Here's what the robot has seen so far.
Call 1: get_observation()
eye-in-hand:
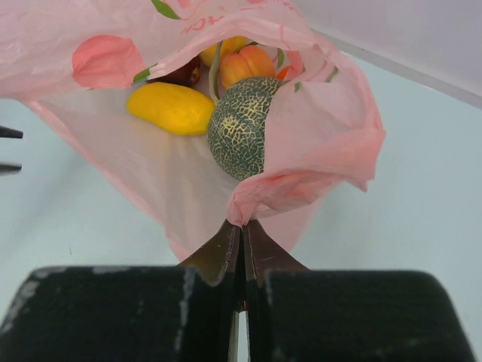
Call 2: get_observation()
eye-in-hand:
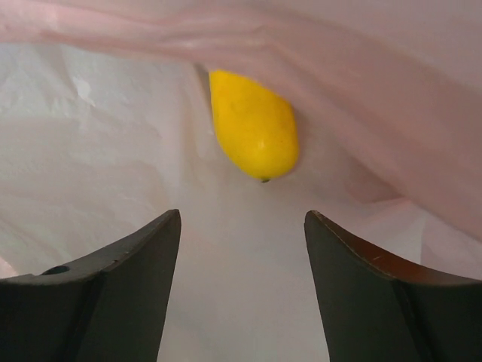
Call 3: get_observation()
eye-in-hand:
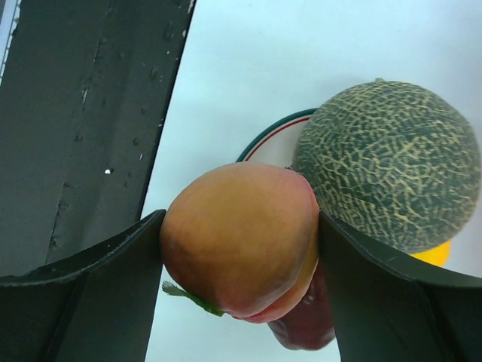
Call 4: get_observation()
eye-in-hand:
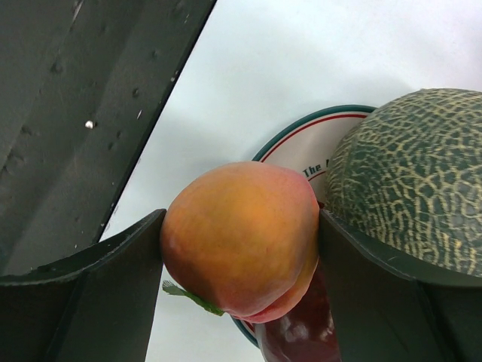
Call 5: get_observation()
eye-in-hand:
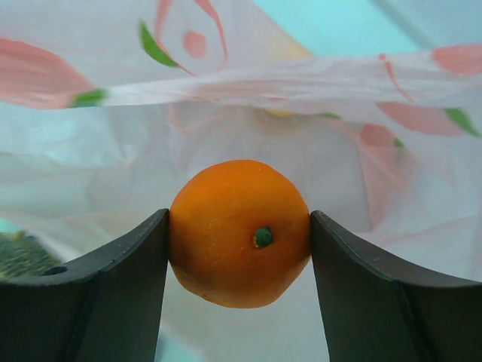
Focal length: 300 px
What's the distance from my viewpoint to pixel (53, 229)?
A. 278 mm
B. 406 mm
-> A
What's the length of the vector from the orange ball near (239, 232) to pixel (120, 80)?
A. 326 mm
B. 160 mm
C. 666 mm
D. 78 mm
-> A
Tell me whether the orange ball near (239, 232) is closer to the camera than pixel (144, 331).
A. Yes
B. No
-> B
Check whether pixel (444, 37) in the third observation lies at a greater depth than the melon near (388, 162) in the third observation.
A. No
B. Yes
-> B
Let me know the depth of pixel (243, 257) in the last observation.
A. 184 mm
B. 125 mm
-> B
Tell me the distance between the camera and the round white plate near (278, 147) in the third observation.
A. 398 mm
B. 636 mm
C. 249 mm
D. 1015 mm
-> C
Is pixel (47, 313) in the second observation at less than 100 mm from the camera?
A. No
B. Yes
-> B
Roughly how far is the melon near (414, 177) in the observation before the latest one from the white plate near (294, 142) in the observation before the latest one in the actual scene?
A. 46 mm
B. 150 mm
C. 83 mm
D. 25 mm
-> C
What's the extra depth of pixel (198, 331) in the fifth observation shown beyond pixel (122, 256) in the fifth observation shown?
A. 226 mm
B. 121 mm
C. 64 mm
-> A
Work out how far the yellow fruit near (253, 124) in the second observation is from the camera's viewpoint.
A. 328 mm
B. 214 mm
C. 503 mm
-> B
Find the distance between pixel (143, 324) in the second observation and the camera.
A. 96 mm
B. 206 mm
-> A
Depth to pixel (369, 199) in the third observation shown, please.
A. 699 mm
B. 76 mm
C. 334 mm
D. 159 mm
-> D
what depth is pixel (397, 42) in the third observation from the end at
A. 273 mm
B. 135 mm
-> A
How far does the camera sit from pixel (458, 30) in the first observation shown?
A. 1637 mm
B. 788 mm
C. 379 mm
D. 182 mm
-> C
